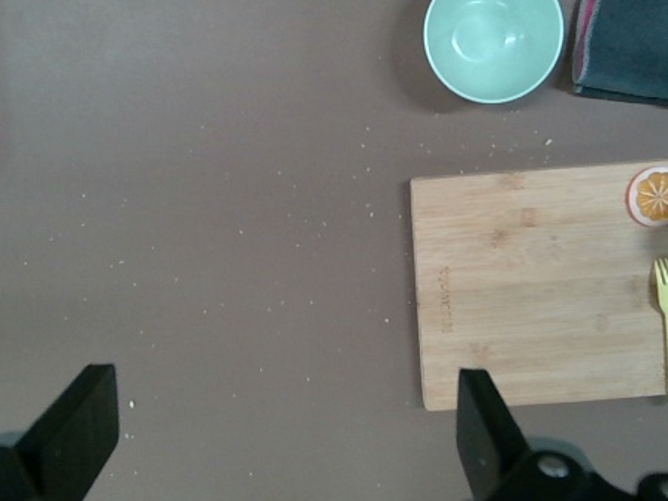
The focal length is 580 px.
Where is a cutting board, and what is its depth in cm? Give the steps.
Position in the image: (534, 259)
Opposite edges: (582, 167), (596, 398)
Size in pixels = √((596 - 582)² + (398 - 167)²) = 231 px
Actual size ≈ 23.6 cm
Distance = focal length × actual size / size in pixels = 580 × 23.6 / 231 = 59.3 cm
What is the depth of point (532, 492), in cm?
9.7
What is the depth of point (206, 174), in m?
0.57
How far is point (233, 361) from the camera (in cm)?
59.9
